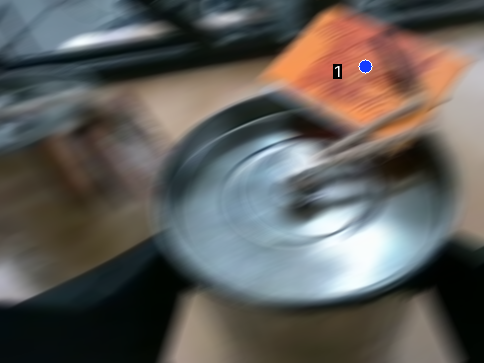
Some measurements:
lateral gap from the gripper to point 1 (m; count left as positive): -0.02
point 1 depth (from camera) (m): 0.11
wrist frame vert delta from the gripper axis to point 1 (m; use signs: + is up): 0.05
